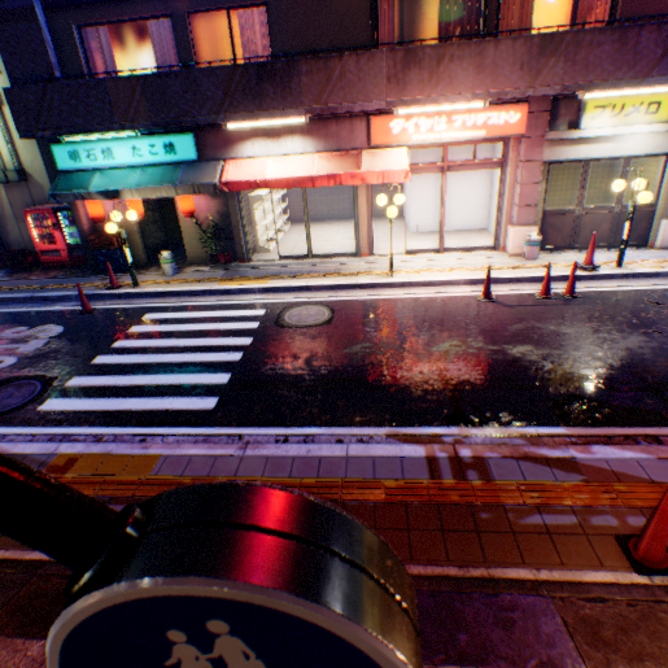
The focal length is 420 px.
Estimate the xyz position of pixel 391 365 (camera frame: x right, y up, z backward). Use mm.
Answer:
(1047, -554, -7730)

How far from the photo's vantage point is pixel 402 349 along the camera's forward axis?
8212 millimetres

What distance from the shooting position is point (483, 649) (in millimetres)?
3284

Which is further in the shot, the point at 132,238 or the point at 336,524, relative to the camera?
the point at 132,238

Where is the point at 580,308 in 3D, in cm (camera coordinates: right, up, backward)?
(548, 60, -935)

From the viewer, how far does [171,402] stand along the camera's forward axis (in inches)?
280

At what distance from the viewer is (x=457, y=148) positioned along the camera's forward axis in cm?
1408

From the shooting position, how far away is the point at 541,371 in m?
7.23

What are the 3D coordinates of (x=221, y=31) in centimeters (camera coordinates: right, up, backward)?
(-307, 824, -1082)

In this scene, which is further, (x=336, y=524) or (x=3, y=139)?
(x=3, y=139)

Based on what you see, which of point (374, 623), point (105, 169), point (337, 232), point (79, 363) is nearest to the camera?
point (374, 623)

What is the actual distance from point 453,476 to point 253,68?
32.5 feet

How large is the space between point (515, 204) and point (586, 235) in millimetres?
2345

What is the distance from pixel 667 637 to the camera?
131 inches

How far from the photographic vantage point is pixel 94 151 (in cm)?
1174

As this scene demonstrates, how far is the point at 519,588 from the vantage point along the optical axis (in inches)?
150

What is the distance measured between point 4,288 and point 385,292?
1192 cm

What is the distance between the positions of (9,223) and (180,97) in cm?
972

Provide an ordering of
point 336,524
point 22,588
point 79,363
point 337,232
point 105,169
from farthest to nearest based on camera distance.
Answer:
1. point 337,232
2. point 105,169
3. point 79,363
4. point 22,588
5. point 336,524

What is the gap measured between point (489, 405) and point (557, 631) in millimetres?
3401

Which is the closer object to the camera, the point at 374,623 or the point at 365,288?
the point at 374,623

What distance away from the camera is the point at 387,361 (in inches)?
310

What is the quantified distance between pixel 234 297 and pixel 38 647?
8.68 m
